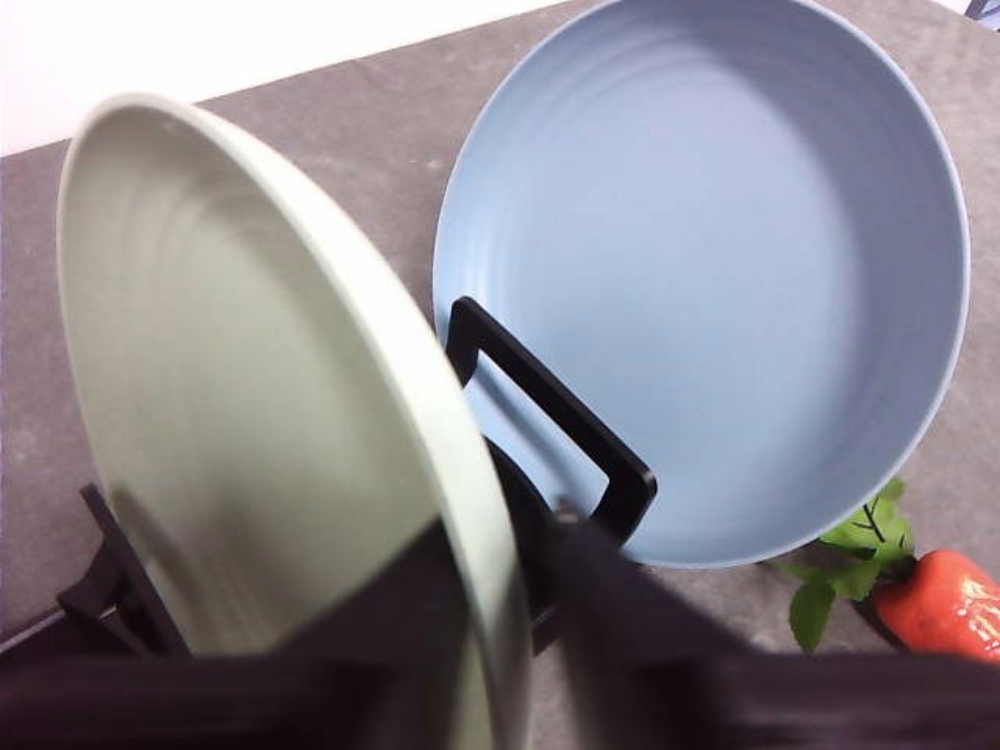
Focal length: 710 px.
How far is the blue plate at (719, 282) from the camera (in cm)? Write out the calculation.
True span ~ 20.1 cm
Edges: (536, 48), (898, 466)
Span in pixels = sqrt((898 - 536)**2 + (466 - 48)**2) = 553 px
Distance = focal length * true span / span in pixels = 710 * 20.1 / 553 = 25.8 cm
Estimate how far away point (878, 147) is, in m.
0.21
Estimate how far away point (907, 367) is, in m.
0.21
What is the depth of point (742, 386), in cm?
25.7
